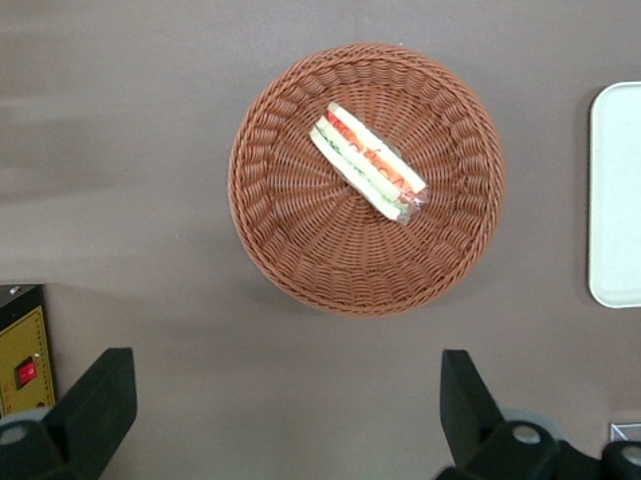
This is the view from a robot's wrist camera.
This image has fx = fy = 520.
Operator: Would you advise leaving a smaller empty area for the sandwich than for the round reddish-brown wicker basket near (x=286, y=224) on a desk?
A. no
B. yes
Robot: B. yes
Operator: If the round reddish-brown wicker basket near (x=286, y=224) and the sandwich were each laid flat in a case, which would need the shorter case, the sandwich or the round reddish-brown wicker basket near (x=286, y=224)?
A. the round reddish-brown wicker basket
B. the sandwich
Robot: B. the sandwich
